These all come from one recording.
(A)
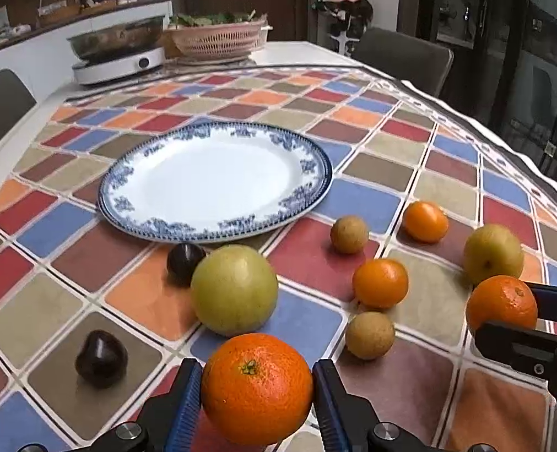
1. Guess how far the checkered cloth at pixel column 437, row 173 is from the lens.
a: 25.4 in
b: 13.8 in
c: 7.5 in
b
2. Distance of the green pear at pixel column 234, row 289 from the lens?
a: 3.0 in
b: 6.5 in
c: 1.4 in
b
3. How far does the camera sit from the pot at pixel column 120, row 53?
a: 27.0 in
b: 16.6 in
a
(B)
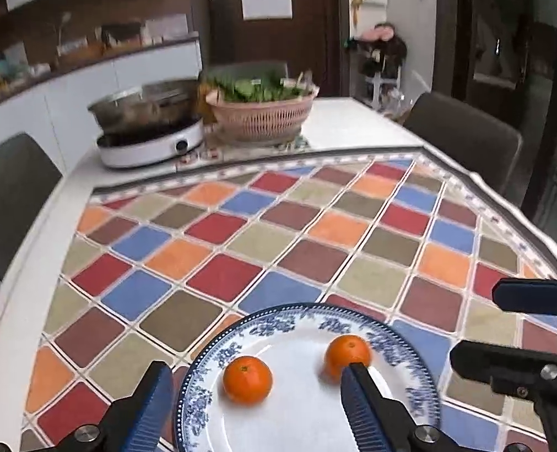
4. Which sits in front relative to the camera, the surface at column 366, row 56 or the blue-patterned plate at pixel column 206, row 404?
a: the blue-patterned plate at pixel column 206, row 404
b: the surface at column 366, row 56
a
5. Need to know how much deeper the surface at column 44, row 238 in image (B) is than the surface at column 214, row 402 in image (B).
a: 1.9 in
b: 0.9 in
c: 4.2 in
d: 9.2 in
d
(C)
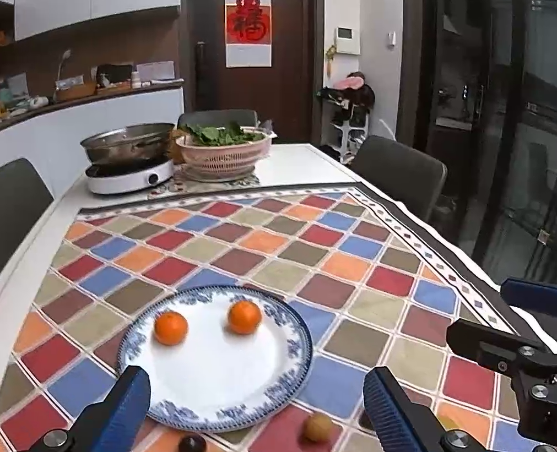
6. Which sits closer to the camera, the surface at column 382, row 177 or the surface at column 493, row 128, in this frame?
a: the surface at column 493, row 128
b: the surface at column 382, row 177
b
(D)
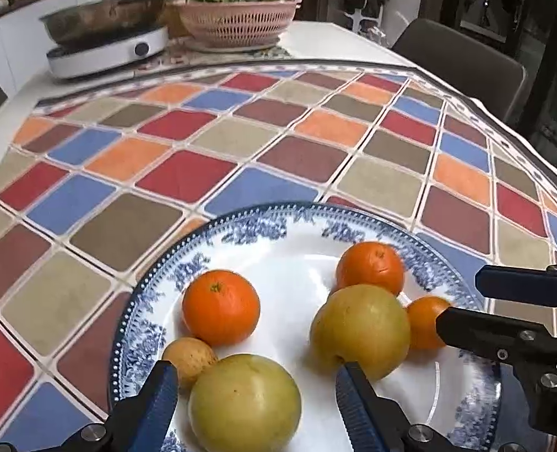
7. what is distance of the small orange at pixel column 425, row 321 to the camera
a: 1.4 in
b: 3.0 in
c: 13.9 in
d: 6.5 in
d
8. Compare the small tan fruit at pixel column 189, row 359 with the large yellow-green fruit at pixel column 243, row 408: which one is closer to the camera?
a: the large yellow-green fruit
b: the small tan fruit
a
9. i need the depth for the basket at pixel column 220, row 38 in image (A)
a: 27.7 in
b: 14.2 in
a
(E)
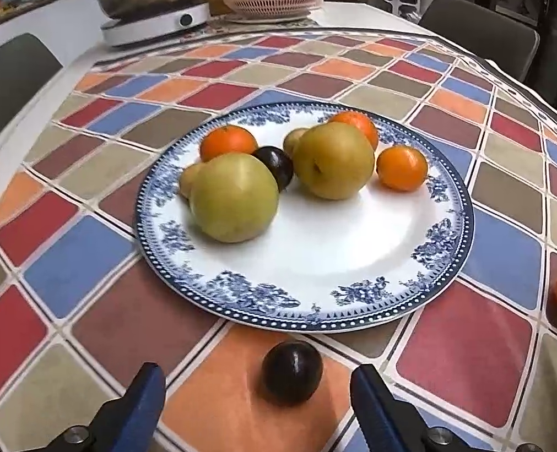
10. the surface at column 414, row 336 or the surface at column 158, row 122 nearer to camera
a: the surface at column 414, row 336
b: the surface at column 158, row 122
a
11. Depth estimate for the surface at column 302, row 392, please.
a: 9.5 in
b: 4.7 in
b
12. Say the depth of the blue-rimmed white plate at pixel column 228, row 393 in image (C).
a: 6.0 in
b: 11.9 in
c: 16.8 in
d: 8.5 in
b
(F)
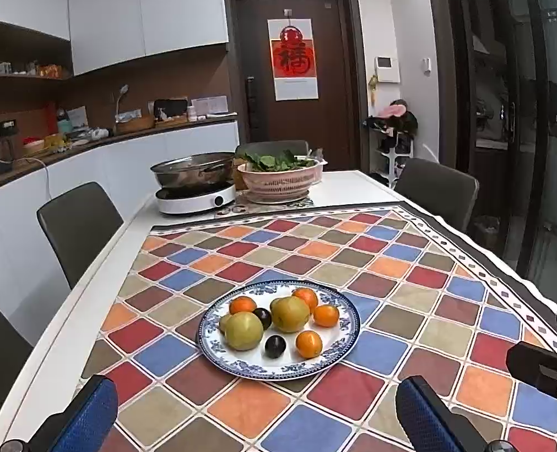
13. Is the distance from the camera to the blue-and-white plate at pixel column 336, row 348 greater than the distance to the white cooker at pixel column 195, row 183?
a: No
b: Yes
a
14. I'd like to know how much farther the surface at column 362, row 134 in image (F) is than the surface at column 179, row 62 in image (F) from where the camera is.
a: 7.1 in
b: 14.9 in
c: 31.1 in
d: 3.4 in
b
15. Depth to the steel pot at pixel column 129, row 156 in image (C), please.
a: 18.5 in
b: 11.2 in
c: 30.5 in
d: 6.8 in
c
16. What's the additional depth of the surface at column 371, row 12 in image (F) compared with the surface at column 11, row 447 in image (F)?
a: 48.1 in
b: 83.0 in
b
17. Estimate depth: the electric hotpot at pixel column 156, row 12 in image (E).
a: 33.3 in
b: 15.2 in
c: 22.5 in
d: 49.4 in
c
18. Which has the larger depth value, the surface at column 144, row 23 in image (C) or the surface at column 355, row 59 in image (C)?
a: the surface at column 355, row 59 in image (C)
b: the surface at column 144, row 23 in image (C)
a
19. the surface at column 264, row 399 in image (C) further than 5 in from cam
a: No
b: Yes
b
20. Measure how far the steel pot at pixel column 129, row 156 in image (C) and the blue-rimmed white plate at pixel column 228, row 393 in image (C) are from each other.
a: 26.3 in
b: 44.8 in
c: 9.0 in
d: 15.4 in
a
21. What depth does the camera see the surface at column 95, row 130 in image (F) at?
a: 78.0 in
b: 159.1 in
a
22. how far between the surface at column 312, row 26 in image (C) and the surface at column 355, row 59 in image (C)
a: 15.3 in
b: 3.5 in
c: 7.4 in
a
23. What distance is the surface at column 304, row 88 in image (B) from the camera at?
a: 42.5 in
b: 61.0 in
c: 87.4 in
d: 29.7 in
d
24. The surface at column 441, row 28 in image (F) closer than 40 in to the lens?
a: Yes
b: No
b
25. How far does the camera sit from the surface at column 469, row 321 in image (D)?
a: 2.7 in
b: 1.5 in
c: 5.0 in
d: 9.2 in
c
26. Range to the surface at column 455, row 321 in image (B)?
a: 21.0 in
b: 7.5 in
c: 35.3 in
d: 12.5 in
d
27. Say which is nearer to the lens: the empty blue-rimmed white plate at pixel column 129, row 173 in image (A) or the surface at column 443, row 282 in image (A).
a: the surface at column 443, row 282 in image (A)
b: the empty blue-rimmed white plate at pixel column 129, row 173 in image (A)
a
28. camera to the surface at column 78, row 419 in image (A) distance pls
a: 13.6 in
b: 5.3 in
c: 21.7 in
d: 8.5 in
b
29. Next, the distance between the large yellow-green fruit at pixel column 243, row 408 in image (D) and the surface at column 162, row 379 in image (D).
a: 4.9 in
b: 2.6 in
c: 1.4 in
c
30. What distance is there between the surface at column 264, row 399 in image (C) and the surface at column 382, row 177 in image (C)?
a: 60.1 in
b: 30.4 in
b
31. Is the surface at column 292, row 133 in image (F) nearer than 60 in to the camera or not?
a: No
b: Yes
a
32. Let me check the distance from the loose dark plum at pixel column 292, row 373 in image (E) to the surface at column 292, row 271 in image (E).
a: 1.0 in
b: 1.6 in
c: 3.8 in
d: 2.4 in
d
